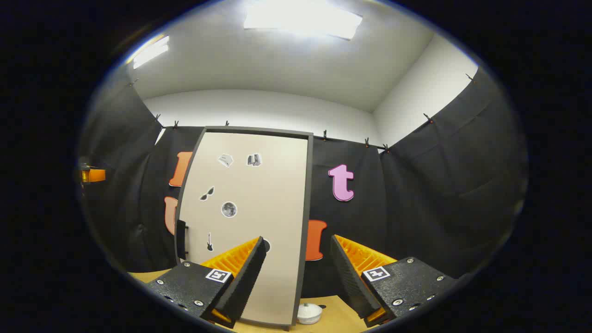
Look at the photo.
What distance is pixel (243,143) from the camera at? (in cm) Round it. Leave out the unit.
46

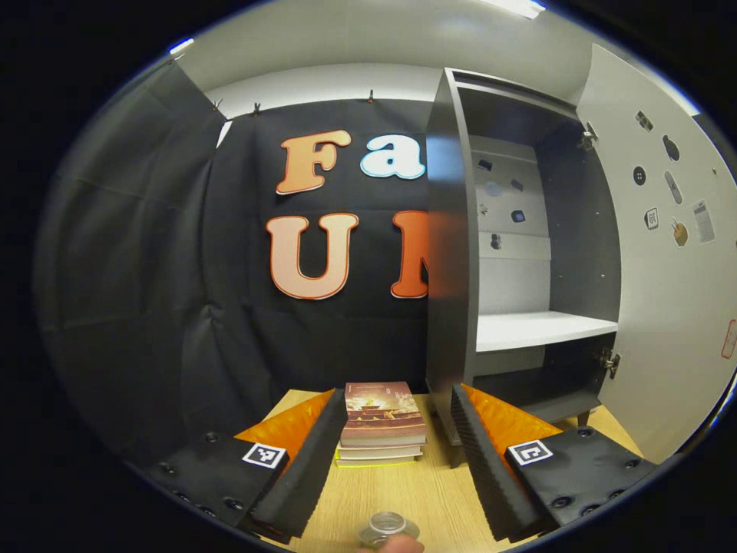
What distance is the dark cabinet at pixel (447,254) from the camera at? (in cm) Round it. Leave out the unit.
44

